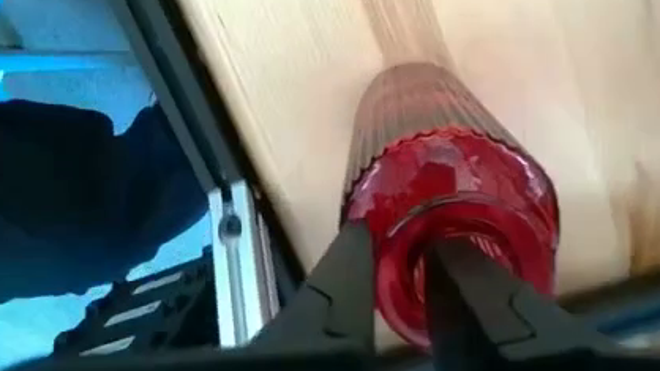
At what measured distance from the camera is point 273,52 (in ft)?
0.71

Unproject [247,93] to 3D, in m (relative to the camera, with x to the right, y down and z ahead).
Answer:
(-0.036, -0.040, 0.223)

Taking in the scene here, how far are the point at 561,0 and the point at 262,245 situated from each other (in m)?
0.16

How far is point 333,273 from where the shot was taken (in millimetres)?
79

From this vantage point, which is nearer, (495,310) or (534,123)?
(495,310)

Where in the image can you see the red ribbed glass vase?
(449, 199)

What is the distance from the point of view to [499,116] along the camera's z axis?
212 mm

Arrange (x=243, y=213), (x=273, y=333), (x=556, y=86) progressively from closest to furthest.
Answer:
(x=273, y=333)
(x=556, y=86)
(x=243, y=213)

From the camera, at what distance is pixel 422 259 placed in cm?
9.8

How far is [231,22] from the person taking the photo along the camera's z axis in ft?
0.70

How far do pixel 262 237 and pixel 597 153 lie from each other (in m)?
0.15

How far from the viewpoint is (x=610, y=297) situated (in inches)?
8.98

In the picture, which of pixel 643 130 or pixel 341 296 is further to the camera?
pixel 643 130

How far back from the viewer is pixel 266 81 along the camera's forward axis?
8.67 inches

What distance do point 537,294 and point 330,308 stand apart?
2.9 centimetres

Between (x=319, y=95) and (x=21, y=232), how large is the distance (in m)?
0.39

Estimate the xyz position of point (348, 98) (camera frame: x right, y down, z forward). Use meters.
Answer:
(0.008, -0.037, 0.218)

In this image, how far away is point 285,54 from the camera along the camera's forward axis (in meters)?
0.21
